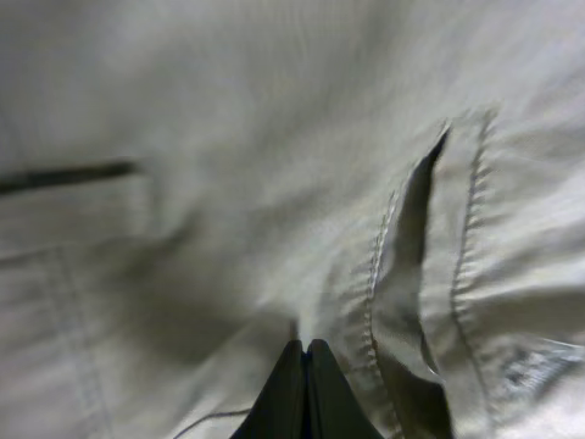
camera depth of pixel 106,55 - 9 centimeters
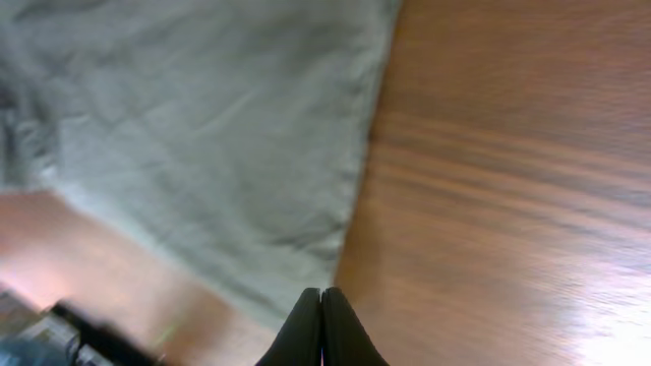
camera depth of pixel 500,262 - 17 centimeters
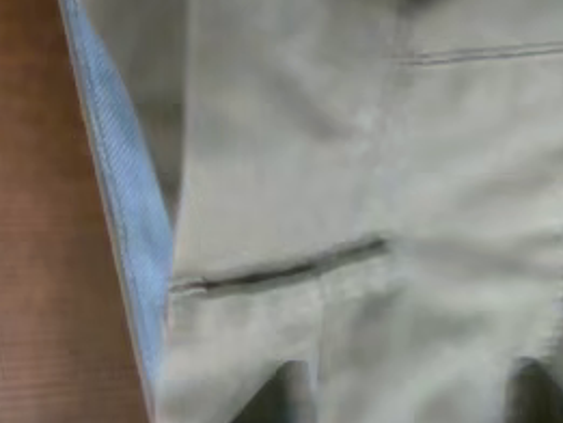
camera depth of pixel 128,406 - 19 centimeters
